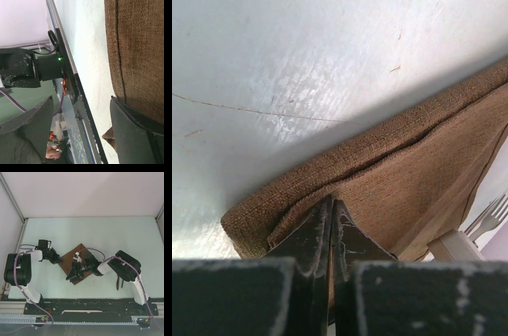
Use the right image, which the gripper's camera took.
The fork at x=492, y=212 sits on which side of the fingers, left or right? Right.
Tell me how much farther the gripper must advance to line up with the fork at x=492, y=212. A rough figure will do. Around 18 centimeters.
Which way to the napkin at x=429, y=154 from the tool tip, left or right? Right.
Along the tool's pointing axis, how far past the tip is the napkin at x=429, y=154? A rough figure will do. Around 3 centimeters.
